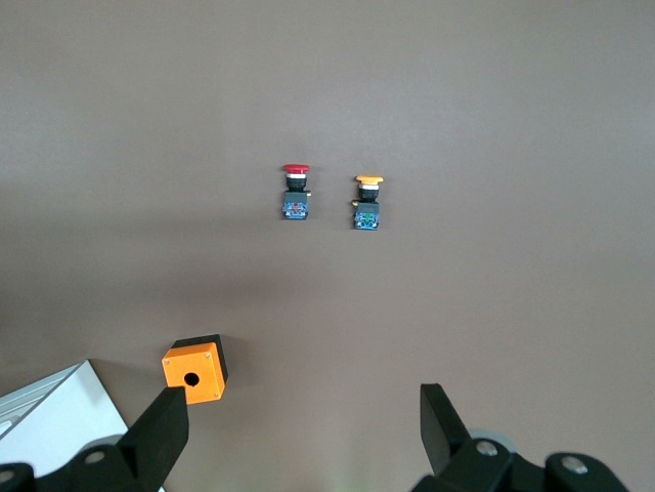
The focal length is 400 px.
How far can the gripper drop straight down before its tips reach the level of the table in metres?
0.447

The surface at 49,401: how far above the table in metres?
0.114

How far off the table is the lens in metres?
0.596

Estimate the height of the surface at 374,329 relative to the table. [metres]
0.000

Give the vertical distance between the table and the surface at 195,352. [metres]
0.056

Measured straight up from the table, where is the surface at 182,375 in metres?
0.063

